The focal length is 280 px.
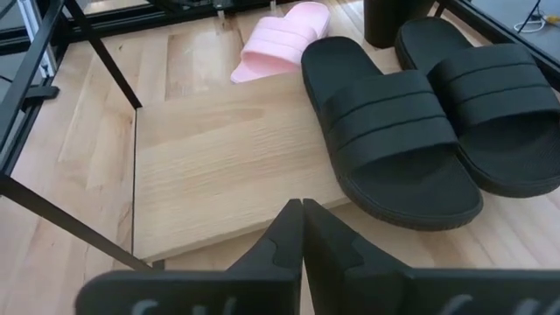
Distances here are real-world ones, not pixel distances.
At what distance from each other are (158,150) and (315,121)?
16.6cm

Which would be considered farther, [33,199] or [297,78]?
[297,78]

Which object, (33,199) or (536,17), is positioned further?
(536,17)

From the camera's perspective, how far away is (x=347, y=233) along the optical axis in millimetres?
76

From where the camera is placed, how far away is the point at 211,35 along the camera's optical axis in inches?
20.73

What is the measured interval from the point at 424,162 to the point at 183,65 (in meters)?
0.400

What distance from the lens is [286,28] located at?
403mm

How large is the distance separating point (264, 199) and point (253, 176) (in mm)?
28

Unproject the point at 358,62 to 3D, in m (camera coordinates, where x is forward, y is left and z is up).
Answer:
(0.317, -0.089, 0.109)

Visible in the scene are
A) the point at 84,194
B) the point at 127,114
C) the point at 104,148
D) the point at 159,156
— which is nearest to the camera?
the point at 159,156

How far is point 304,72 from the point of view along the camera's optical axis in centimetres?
33.2

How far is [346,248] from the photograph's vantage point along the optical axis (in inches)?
2.66

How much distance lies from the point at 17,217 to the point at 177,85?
257 millimetres

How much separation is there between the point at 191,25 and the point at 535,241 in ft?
1.991

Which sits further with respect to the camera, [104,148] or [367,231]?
[104,148]

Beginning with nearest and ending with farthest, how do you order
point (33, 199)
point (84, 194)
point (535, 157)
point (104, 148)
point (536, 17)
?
1. point (33, 199)
2. point (535, 157)
3. point (84, 194)
4. point (104, 148)
5. point (536, 17)

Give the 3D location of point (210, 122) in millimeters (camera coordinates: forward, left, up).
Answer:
(313, 75, 42)

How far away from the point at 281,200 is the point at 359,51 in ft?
0.659

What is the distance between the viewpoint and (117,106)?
424 mm

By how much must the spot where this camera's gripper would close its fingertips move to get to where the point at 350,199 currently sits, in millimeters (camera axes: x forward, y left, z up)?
(152, -55, -18)

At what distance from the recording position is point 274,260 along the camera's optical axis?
62mm

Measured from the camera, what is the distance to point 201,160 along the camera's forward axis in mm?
281

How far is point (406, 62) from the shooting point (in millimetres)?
324

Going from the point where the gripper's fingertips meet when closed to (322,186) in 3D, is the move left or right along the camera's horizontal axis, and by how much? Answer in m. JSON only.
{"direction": "right", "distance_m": 0.028}

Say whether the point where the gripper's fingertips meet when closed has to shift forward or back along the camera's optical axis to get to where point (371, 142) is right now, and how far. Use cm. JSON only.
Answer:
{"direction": "forward", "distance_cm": 11.6}

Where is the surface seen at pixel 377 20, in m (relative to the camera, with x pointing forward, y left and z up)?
(0.424, -0.148, 0.209)

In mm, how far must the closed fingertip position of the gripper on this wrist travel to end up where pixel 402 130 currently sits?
147
